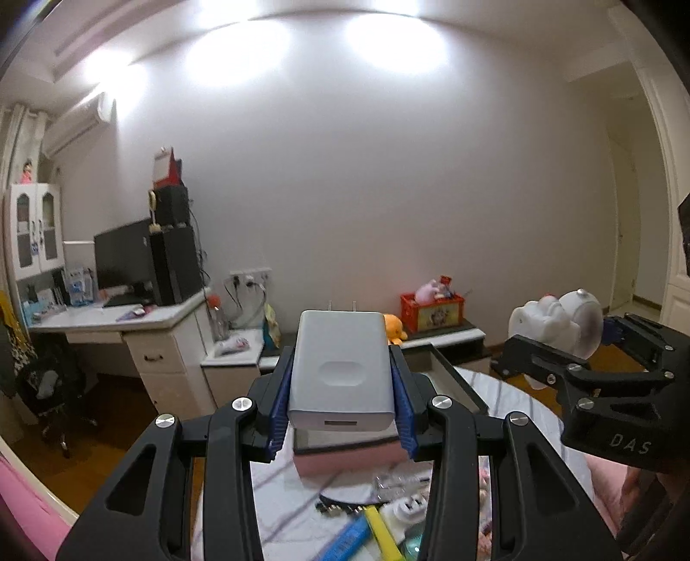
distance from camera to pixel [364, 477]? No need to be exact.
about 0.28 m
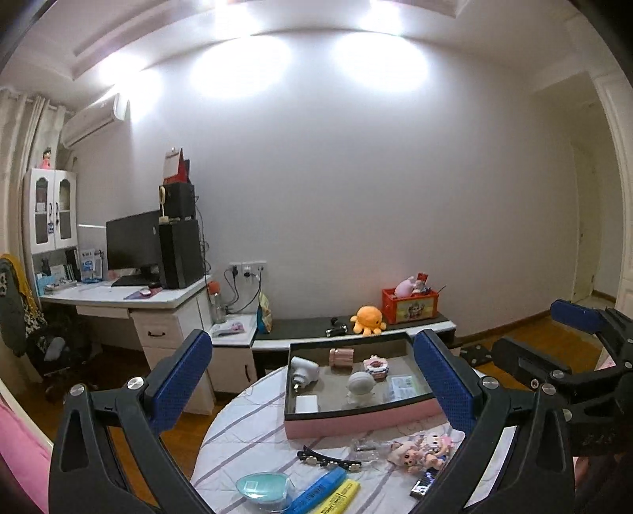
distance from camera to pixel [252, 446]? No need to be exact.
about 0.29 m
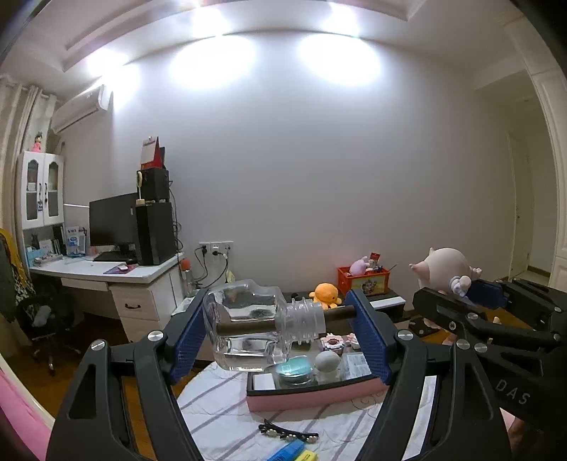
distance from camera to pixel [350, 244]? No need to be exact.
about 1.51 m
